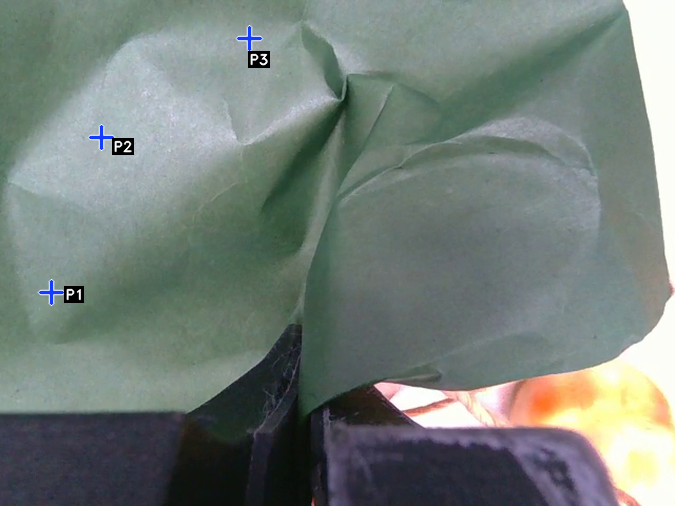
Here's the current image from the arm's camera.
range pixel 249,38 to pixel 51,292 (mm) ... 154
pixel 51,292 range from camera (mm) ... 221
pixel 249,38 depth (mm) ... 199
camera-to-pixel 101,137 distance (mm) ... 208
